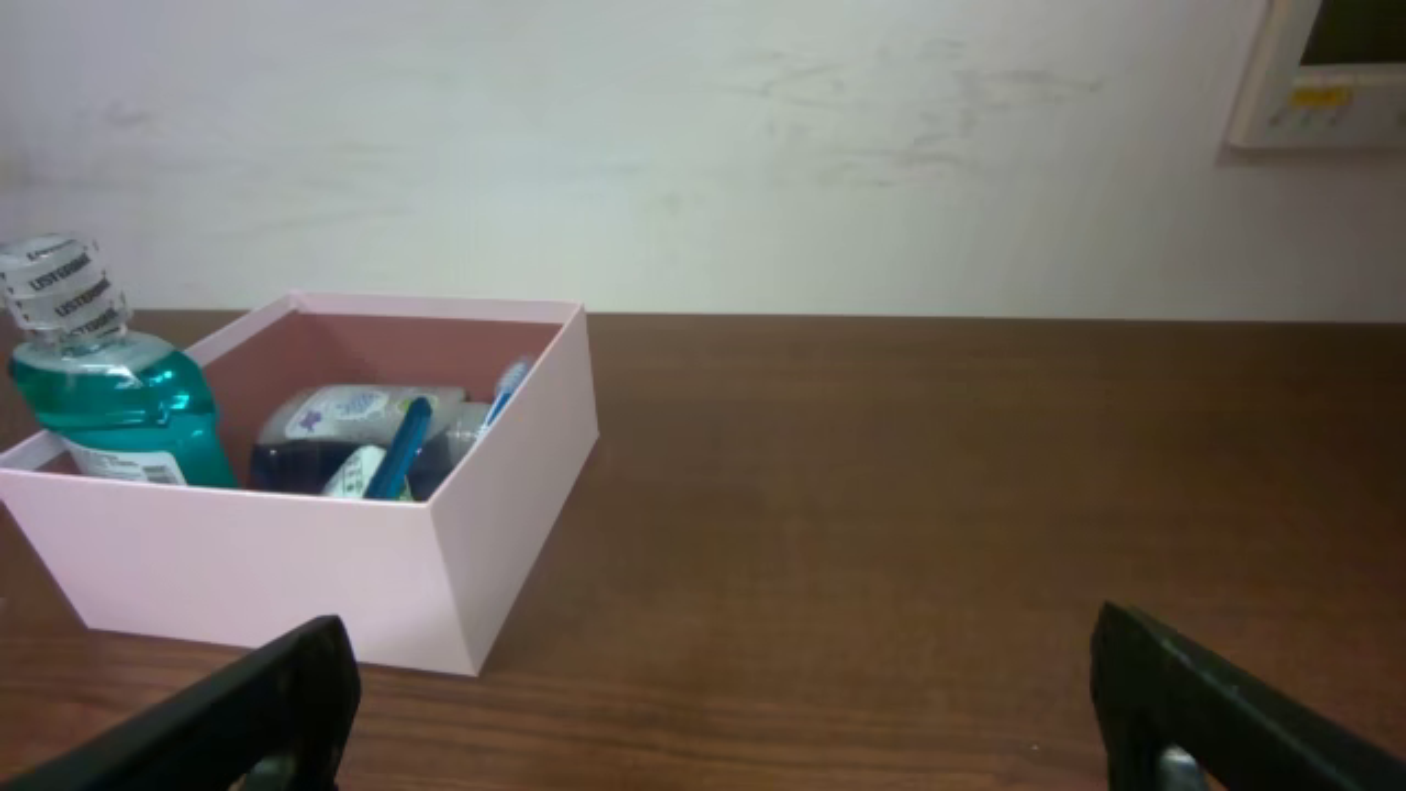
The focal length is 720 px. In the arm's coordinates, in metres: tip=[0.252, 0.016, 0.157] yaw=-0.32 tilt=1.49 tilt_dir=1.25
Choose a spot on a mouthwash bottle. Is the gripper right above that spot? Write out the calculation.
Mouthwash bottle: pixel (115, 392)
Spot straight below the gripper: below the picture
Gap right in the picture ≈ -0.217 m
Gap up in the picture ≈ 0.163 m
Picture right, in the arm's axes = (cos(yaw), sin(yaw)) = (cos(-0.32), sin(-0.32)) = (0.949, -0.315)
Picture up, in the arm's axes = (-sin(yaw), cos(yaw)) = (0.315, 0.949)
Move = gap right · picture right + gap up · picture up = -0.217 · (0.949, -0.315) + 0.163 · (0.315, 0.949) = (-0.155, 0.223) m
Goal = tip + move = (0.252, 0.016) + (-0.155, 0.223) = (0.097, 0.239) m
Length of the move = √((-0.155)² + 0.223²) = 0.272 m
Lined up (within 0.02 m)? 0.272 ≥ 0.02, so no
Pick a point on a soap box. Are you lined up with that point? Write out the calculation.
Soap box: pixel (192, 563)
Spot straight below the gripper: below the picture
Gap right in the picture ≈ -0.207 m
Gap up in the picture ≈ 0.150 m
Picture right, in the arm's axes = (cos(yaw), sin(yaw)) = (cos(-0.32), sin(-0.32)) = (0.949, -0.315)
Picture up, in the arm's axes = (-sin(yaw), cos(yaw)) = (0.315, 0.949)
Move = gap right · picture right + gap up · picture up = -0.207 · (0.949, -0.315) + 0.150 · (0.315, 0.949) = (-0.149, 0.208) m
Goal = tip + move = (0.252, 0.016) + (-0.149, 0.208) = (0.103, 0.224) m
Length of the move = √((-0.149)² + 0.208²) = 0.256 m
Lined up (within 0.02 m)? 0.256 ≥ 0.02, so no
